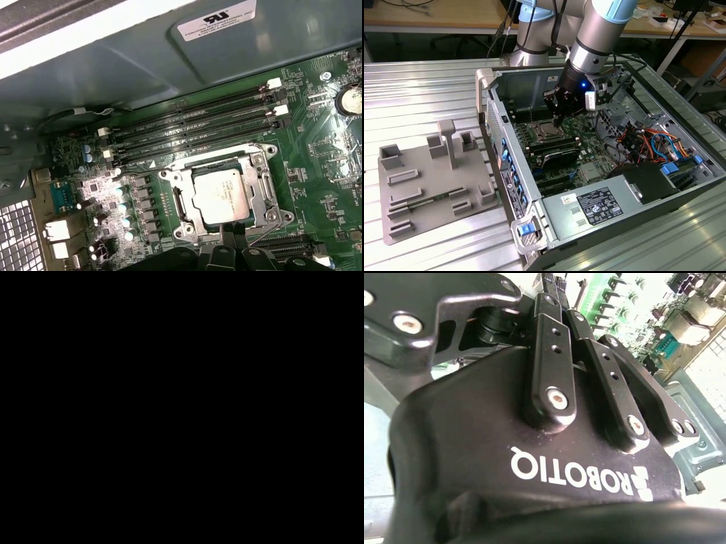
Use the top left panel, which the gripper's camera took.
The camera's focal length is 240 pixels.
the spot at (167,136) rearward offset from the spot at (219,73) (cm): 4.0
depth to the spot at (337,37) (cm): 15.3
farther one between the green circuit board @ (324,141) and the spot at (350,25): green circuit board @ (324,141)
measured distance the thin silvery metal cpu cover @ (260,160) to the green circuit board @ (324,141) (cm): 5.0
